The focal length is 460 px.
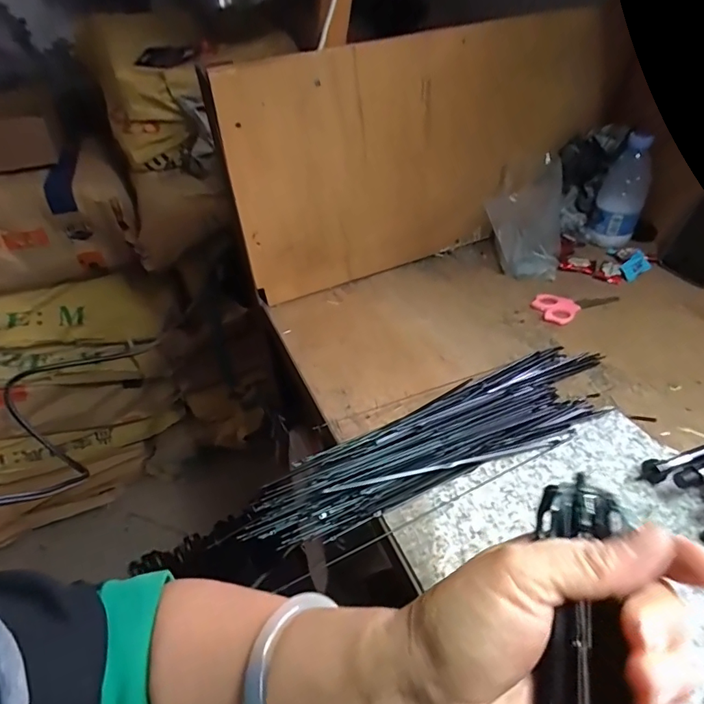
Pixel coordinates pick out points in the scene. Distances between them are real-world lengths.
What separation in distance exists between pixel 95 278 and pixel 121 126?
31.1 cm

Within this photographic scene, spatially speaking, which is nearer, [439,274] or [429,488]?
[429,488]

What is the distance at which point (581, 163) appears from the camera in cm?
69.9

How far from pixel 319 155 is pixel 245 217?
4.69 inches

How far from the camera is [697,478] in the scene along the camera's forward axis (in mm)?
360

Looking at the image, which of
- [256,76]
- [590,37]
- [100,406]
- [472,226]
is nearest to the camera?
[256,76]

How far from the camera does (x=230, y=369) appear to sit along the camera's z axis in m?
1.264

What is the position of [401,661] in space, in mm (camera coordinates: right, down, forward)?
(19, 119, 177)

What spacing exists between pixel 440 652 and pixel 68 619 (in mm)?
190

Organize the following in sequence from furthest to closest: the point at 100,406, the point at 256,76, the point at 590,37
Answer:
the point at 100,406 → the point at 590,37 → the point at 256,76

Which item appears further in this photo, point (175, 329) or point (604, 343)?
point (175, 329)

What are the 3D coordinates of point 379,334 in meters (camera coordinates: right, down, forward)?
(0.036, -0.023, 0.594)

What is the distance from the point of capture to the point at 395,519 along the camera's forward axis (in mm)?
382

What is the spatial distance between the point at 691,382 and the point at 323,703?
1.644 feet

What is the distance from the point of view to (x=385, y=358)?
569 millimetres

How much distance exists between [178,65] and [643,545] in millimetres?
1043

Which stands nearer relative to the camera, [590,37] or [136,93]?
[590,37]

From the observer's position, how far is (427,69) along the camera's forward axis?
542 millimetres

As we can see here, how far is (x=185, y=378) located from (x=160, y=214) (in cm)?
43.9

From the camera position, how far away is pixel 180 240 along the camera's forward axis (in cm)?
98.7

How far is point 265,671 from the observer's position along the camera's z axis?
211mm

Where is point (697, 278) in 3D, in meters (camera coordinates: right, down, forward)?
(0.468, -0.100, 0.626)

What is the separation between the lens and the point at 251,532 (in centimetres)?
37.2
